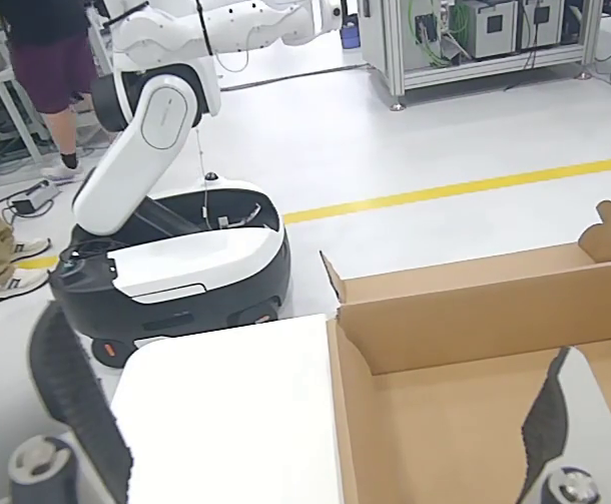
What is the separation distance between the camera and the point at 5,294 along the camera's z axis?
2.145 metres

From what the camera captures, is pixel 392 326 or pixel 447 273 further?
pixel 447 273

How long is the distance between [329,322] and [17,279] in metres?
2.324

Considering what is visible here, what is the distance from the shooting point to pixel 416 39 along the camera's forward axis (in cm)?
308.1

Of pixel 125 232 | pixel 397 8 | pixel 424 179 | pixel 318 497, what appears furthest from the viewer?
pixel 397 8

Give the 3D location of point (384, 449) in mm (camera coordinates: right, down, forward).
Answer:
(55, 137, 319)

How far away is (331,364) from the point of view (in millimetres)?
328

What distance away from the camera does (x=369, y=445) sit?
0.290 meters

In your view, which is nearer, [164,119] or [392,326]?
[392,326]

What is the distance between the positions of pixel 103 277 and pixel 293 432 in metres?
1.135

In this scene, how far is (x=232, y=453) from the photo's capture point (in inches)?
14.35

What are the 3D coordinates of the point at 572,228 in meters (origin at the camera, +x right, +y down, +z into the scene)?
(0.982, -0.087, 1.770)

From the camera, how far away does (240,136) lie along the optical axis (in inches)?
127.63

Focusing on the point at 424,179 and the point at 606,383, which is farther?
the point at 424,179

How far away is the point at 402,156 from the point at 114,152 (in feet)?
5.253

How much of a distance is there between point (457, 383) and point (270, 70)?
4.451m

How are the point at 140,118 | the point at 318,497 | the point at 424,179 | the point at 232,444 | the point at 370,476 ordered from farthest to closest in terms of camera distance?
the point at 424,179 → the point at 140,118 → the point at 232,444 → the point at 318,497 → the point at 370,476

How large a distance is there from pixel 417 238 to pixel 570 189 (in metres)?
0.683

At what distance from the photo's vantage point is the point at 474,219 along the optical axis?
1.943m

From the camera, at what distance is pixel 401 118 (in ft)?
9.801

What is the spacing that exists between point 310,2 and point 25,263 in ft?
6.644

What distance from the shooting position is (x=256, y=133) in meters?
3.217

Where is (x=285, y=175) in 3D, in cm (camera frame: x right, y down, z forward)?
(-10.2, -39.4, 260.6)
